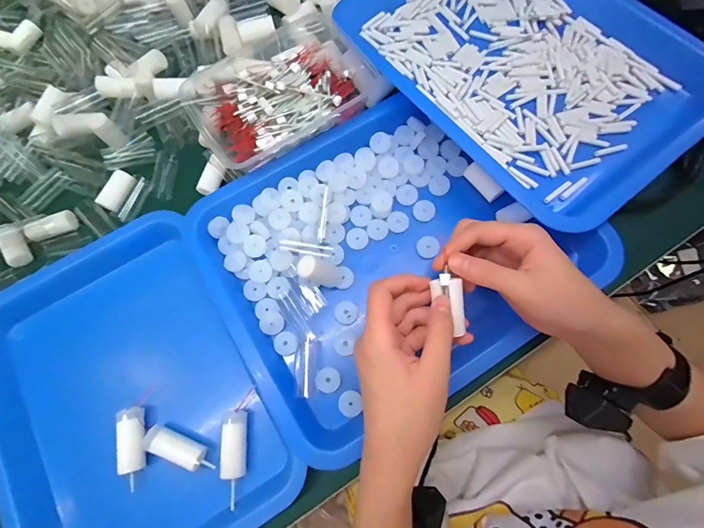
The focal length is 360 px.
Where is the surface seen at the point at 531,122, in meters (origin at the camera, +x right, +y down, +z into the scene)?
(0.174, -0.137, 0.347)

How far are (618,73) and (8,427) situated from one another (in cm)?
65.2

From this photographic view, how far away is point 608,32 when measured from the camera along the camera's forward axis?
38.2 centimetres

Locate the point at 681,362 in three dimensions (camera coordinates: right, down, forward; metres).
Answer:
(0.273, 0.082, 0.297)

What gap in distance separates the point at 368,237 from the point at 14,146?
393 millimetres

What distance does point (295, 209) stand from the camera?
13.71 inches

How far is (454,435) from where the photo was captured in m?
0.457

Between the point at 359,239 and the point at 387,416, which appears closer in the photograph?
the point at 387,416

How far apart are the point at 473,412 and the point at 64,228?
19.54 inches

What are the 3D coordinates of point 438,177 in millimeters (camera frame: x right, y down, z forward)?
(89, -88, 366)

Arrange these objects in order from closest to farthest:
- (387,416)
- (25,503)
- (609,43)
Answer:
1. (387,416)
2. (25,503)
3. (609,43)

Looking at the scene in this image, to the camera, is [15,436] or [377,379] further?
[15,436]

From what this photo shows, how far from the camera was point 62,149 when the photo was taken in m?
0.386

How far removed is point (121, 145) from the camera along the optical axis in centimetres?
39.1

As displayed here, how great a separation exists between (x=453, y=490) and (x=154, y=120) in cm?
53.9

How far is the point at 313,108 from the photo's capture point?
355 millimetres

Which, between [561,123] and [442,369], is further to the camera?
[561,123]

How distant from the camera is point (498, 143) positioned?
0.338 m

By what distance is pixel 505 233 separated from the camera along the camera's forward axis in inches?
10.39

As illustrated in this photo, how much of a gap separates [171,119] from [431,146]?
0.939 feet

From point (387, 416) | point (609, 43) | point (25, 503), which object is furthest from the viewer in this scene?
point (609, 43)

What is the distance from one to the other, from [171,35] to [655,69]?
1.733 feet

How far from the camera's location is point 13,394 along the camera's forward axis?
313mm
